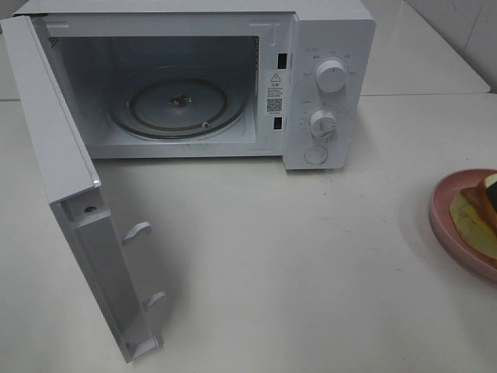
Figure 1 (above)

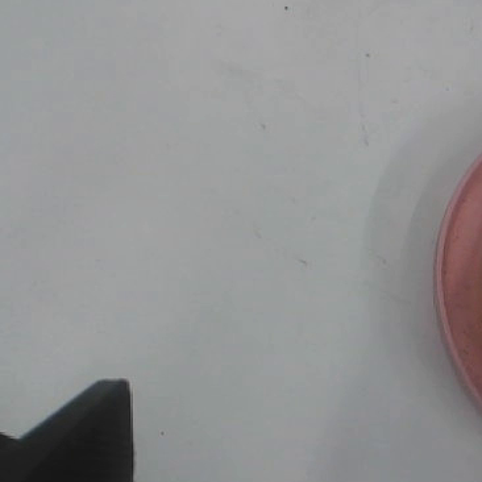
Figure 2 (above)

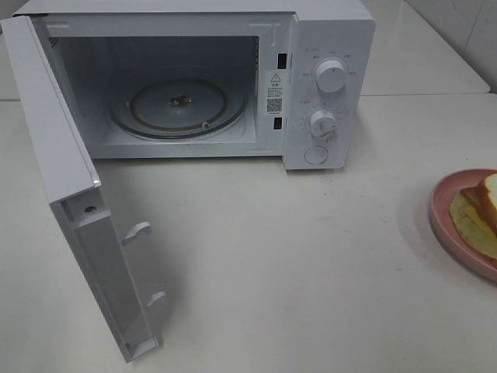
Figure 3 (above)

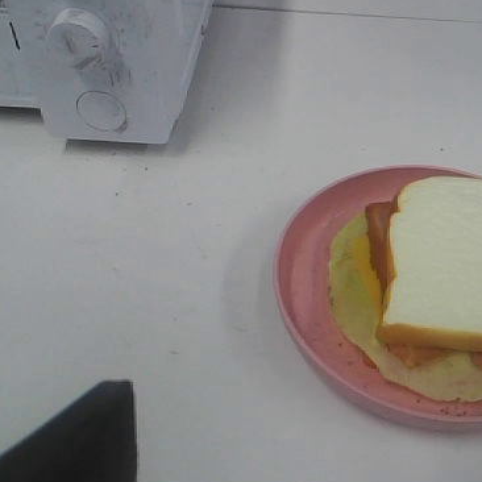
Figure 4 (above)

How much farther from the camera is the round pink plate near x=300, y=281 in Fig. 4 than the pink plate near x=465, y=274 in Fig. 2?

76 mm

